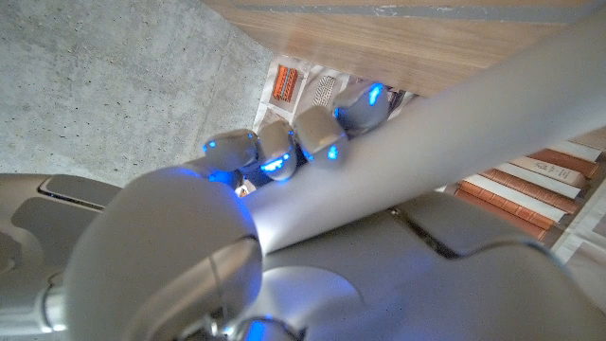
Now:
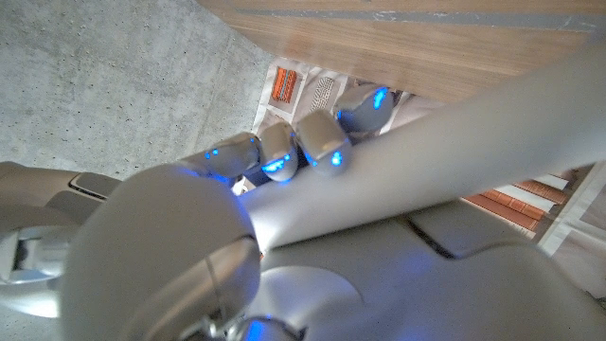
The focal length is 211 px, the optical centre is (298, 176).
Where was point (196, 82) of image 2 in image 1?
[196, 80]
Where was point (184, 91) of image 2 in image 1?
[183, 88]
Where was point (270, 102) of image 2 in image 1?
[271, 101]
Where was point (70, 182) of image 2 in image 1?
[39, 187]
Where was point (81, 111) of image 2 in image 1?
[79, 107]
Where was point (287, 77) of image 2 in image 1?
[288, 75]
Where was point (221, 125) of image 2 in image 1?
[221, 123]
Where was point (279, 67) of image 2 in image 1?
[281, 65]
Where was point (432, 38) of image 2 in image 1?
[436, 35]
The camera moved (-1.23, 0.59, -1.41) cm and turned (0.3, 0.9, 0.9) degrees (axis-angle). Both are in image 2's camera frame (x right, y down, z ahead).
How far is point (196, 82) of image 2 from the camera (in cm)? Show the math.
In image 1: (196, 80)
Lens distortion: small, but non-square pixels can throw off triangulation
Depth by eye: about 76.3 cm
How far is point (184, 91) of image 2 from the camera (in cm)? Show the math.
In image 1: (183, 88)
Lens distortion: small, but non-square pixels can throw off triangulation
Depth by eye: about 75.1 cm
